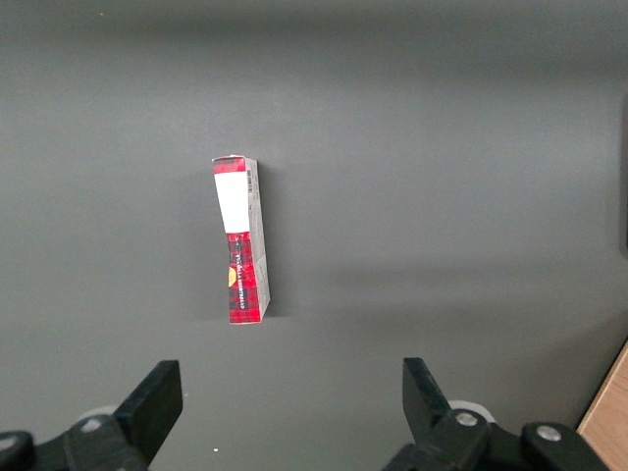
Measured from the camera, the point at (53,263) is 54.7 cm away.
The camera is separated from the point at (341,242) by 54.6 cm.
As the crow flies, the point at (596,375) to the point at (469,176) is 37.4 cm.
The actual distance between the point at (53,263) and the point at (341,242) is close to 41.8 cm.
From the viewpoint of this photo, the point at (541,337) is 56.9 cm away.
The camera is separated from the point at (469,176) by 52.9 cm.
